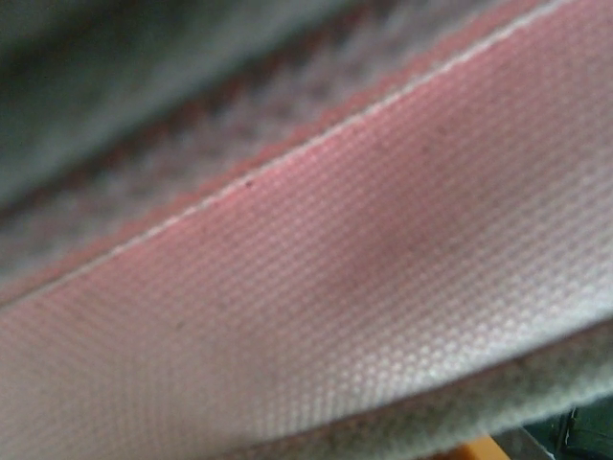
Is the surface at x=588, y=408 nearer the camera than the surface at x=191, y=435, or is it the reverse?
surface at x=191, y=435

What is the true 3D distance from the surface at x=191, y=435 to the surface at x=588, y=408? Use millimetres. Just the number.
418

